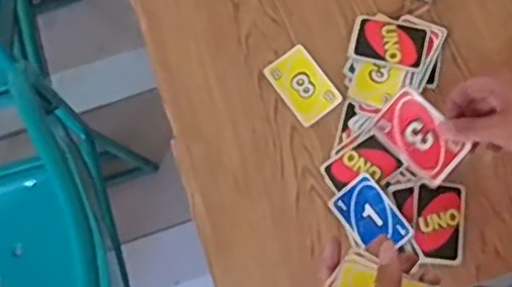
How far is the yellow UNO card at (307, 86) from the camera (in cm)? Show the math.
Edges: (279, 56), (325, 116)
Real span: about 8.5 cm
Span in the image = sqrt((325 - 279)^2 + (116 - 56)^2) = 76 px
Focal length: about 680 px
Depth = focal length * real span / span in the image = 680 * 8.5 / 76 = 76.1 cm
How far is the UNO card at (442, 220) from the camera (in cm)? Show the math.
Edges: (441, 185), (439, 266)
Real span: about 8.7 cm
Span in the image = sqrt((441 - 439)^2 + (266 - 185)^2) = 81 px
Depth = focal length * real span / span in the image = 680 * 8.7 / 81 = 73.0 cm
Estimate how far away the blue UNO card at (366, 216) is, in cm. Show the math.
Edges: (350, 184), (400, 249)
Real span: about 8.8 cm
Span in the image = sqrt((400 - 350)^2 + (249 - 184)^2) = 82 px
Depth = focal length * real span / span in the image = 680 * 8.8 / 82 = 73.0 cm
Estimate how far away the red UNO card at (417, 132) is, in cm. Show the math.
Edges: (387, 104), (454, 170)
Real span: about 8.7 cm
Span in the image = sqrt((454 - 387)^2 + (170 - 104)^2) = 94 px
Depth = focal length * real span / span in the image = 680 * 8.7 / 94 = 62.9 cm
